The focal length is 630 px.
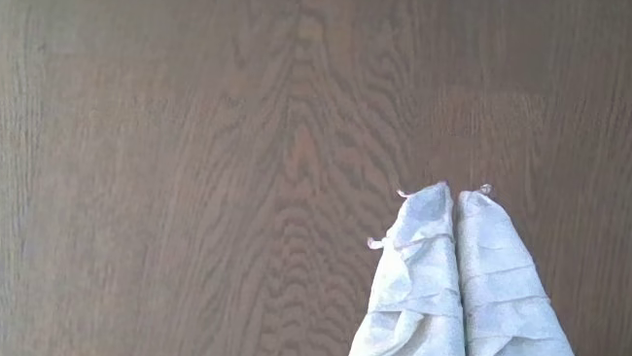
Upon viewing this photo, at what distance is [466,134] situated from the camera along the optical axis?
67.6 cm

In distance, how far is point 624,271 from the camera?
24.68 inches

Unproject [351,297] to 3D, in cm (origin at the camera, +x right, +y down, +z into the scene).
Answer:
(3.8, 12.6, 66.3)

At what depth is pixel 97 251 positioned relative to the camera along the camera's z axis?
2.340 feet

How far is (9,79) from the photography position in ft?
2.492

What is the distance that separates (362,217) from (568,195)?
0.722 feet

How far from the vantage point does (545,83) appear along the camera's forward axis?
672mm

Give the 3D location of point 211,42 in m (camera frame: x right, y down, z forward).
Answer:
(-0.112, -0.148, 0.734)

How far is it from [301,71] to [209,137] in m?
0.124

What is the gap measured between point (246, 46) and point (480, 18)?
25.8 cm

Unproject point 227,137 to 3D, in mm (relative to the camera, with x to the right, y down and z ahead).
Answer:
(-94, -42, 713)

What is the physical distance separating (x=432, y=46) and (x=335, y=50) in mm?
105

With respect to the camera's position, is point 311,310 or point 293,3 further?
point 293,3

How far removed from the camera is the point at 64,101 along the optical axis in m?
0.746

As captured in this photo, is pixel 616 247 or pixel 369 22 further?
pixel 369 22

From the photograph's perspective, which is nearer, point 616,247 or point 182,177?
point 616,247

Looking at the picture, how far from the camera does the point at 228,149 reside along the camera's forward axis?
0.711 metres

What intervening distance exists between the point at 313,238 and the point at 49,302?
29.6 centimetres

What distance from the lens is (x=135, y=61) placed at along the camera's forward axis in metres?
0.742

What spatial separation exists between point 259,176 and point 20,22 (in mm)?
324

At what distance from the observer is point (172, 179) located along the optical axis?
714mm
